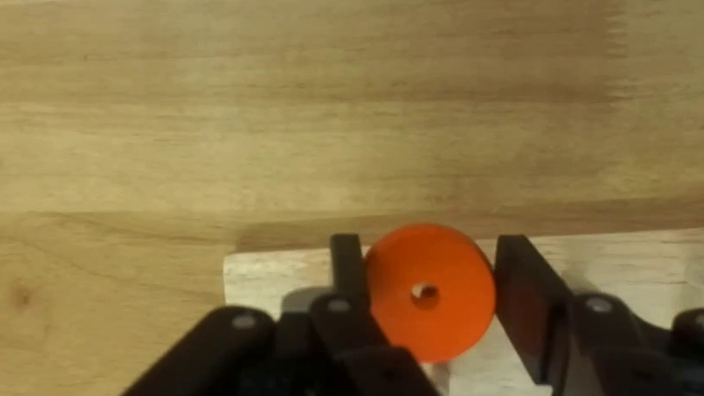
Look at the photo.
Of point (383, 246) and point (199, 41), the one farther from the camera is point (199, 41).
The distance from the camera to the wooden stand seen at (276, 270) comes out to 205 mm.
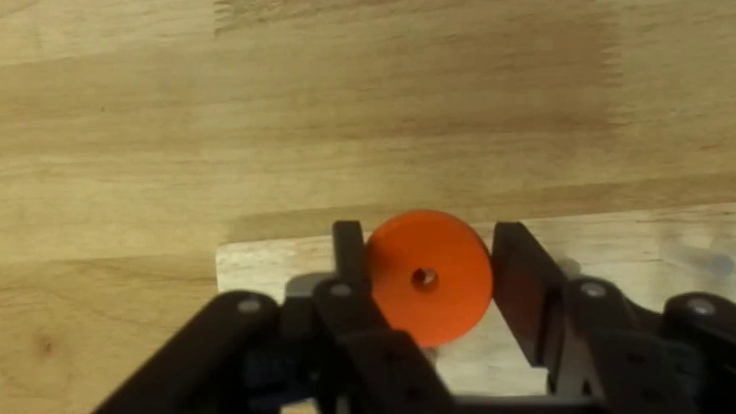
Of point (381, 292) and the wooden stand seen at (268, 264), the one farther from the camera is the wooden stand seen at (268, 264).
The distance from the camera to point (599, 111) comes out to 203 mm.
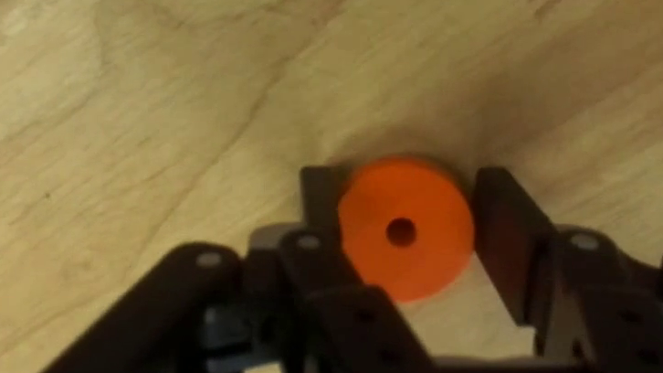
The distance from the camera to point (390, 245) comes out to 165 mm.
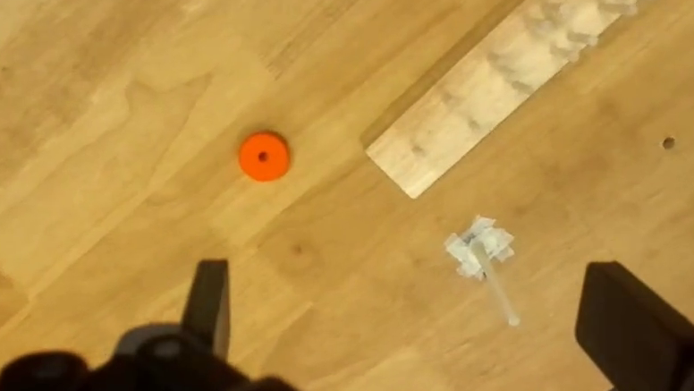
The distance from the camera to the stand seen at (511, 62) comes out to 474 mm.
